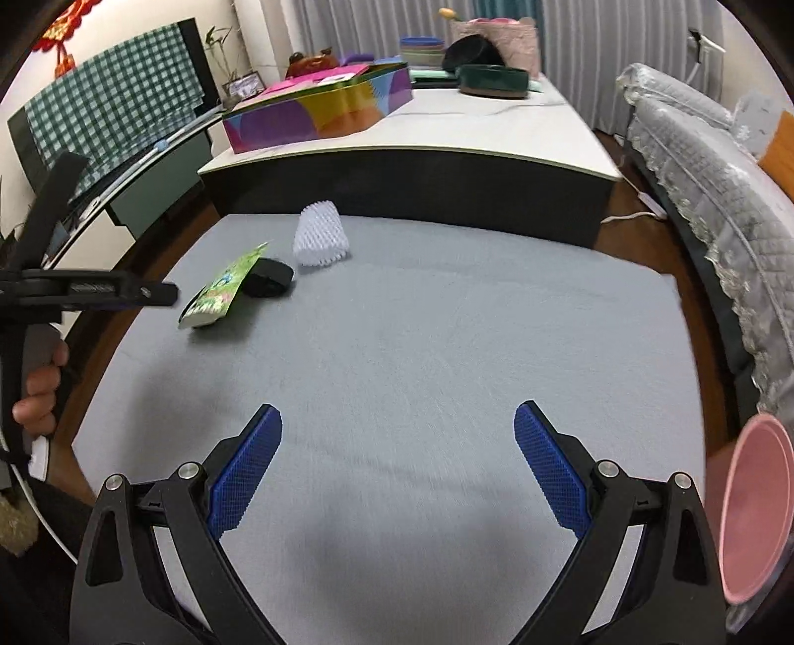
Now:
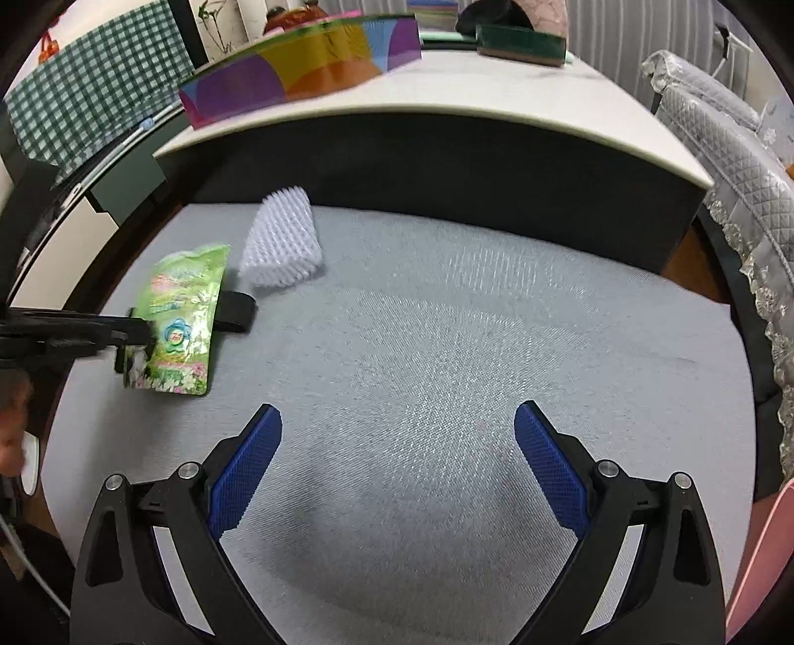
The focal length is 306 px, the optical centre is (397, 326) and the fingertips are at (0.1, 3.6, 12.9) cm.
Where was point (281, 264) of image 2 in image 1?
[323, 249]
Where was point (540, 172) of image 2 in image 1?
[502, 185]
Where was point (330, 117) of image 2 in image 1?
[351, 152]
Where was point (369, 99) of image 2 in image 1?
[378, 140]
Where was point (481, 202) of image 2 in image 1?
[463, 208]
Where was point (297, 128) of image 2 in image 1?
[325, 158]
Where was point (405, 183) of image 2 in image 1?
[405, 198]
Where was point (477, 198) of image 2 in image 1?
[459, 206]
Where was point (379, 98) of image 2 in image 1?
[385, 140]
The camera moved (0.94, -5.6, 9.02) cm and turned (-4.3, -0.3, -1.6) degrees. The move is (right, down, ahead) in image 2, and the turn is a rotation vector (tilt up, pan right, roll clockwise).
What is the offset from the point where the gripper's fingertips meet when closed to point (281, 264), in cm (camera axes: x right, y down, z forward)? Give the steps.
Same point in image 1: (323, 249)
Lens distortion: small
Corrected for the turn = (323, 249) rotated by (4.3, 0.3, 1.6) degrees = (326, 222)
Parallax in x = 326 − 281 = 45 px
Pixels from centre = 326 − 397 = -71 px
Depth = (focal length × move right − pixels from centre × move ahead) / parallax = (306 × 0.94 − (-71) × 9.02) / 45 = (287.64 − (-640.42)) / 45 = 928.06 / 45 = 20.6 cm
Right of the camera ≈ -8.4 cm
Down from the camera ≈ -4.4 cm
Offset = (right, down, depth) − fingertips = (-8.4, -4.4, 20.6) − (0.1, 3.6, 12.9) = (-8.5, -8.0, 7.7) cm
Would closing now pinch that exact spot? no
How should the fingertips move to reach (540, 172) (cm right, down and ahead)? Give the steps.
Same point in image 1: (502, 185)
Lens distortion: too large to triangulate
Estimated depth ≈ 16.6 cm
Right of the camera ≈ 9.4 cm
Down from the camera ≈ -10.1 cm
Offset = (right, down, depth) − fingertips = (9.4, -10.1, 16.6) − (0.1, 3.6, 12.9) = (9.3, -13.7, 3.7) cm
Would closing now pinch that exact spot? no
